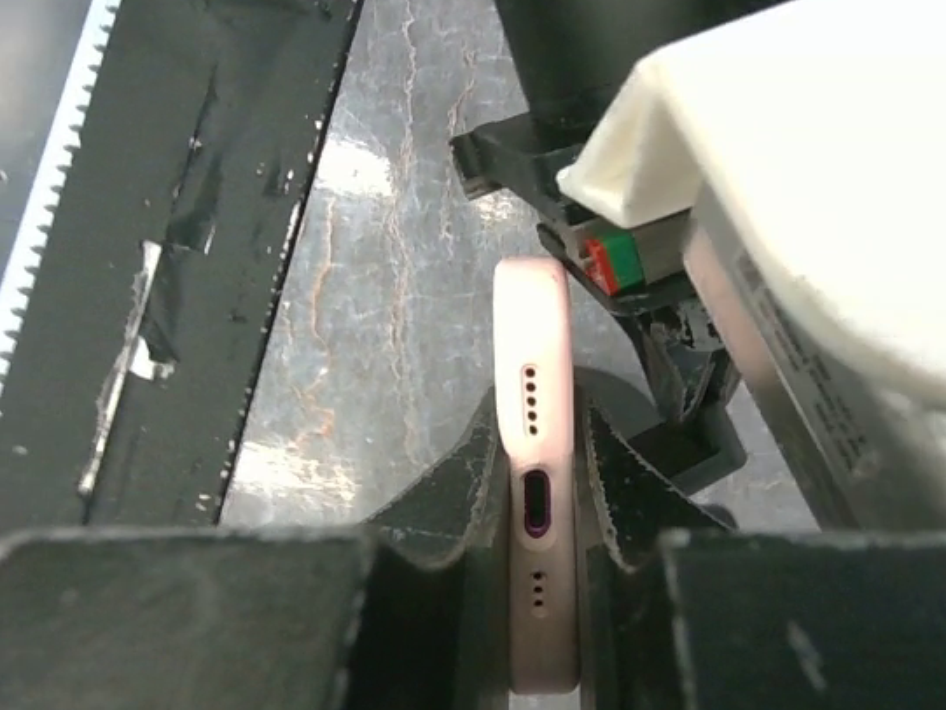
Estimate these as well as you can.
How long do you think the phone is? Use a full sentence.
The object referred to as the phone is roughly 2.6in long.

